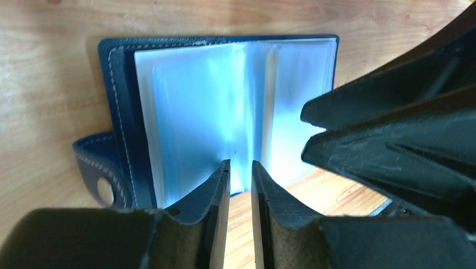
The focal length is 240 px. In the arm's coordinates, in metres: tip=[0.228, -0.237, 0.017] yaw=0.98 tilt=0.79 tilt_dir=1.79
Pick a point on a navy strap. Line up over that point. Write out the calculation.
Navy strap: pixel (92, 168)
Where the gripper would land: (236, 163)
Offset right in the picture ≈ -0.077 m
Offset up in the picture ≈ 0.021 m (as if seen from straight overhead; perspective puts the point's pixel below the landing spot)
Picture right, in the arm's axes = (cos(yaw), sin(yaw)) = (cos(0.98), sin(0.98)) = (0.557, 0.830)
Picture up, in the arm's axes = (-sin(yaw), cos(yaw)) = (-0.830, 0.557)
Move = offset right * picture right + offset up * picture up = -0.077 * (0.557, 0.830) + 0.021 * (-0.830, 0.557) = (-0.060, -0.052) m
Target = tip + move = (0.228, -0.237) + (-0.060, -0.052) = (0.168, -0.289) m
Distance to move = sqrt((-0.060)^2 + (-0.052)^2) = 0.079 m
Lined up before the move (within 0.02 m)? 0.079 >= 0.02, so no
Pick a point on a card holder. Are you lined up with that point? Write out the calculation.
Card holder: pixel (120, 112)
Where the gripper would land: (236, 163)
Offset right in the picture ≈ -0.062 m
Offset up in the picture ≈ 0.042 m
Picture right, in the arm's axes = (cos(yaw), sin(yaw)) = (cos(0.98), sin(0.98)) = (0.557, 0.830)
Picture up, in the arm's axes = (-sin(yaw), cos(yaw)) = (-0.830, 0.557)
Move = offset right * picture right + offset up * picture up = -0.062 * (0.557, 0.830) + 0.042 * (-0.830, 0.557) = (-0.069, -0.028) m
Target = tip + move = (0.228, -0.237) + (-0.069, -0.028) = (0.159, -0.265) m
Distance to move = sqrt((-0.069)^2 + (-0.028)^2) = 0.074 m
Lined up (within 0.02 m)? 0.074 >= 0.02, so no
